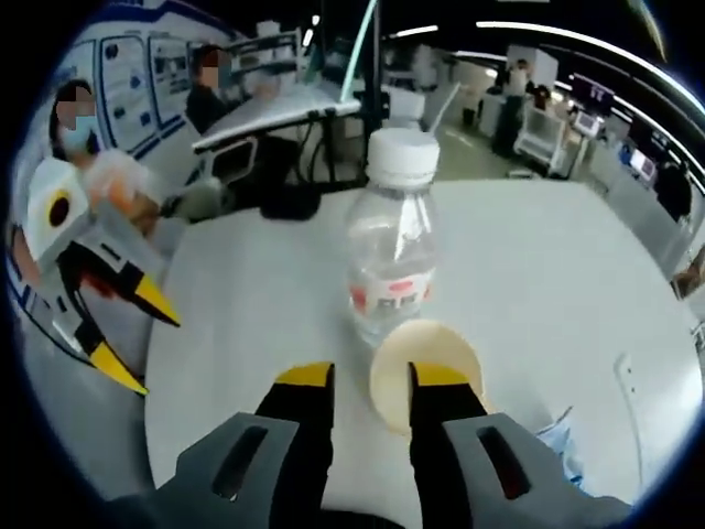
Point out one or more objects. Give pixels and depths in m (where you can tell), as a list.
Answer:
- blue packet [562,441]
- bottle [391,254]: 0.117 m

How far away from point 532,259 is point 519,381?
19.2cm

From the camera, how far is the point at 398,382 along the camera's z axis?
11.3 cm

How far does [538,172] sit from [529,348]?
2949 mm

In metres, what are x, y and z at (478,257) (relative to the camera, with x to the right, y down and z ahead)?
(0.153, -0.002, 0.284)

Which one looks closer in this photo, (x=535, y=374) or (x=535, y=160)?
(x=535, y=374)

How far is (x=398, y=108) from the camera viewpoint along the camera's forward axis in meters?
1.404

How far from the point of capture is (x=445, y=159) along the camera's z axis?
2377 millimetres

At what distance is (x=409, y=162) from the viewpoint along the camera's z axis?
0.292 ft

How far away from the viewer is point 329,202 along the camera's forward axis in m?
0.365

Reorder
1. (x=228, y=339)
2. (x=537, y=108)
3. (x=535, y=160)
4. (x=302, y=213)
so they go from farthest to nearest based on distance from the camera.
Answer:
(x=535, y=160) → (x=537, y=108) → (x=302, y=213) → (x=228, y=339)

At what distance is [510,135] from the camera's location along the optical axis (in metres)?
2.337

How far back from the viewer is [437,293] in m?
0.246

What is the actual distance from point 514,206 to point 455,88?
0.909 meters

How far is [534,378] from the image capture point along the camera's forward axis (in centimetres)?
16.8

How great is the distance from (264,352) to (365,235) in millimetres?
159

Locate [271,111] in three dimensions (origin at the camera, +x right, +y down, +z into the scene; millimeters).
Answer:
(-138, -221, 281)

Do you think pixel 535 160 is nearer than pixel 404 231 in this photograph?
No
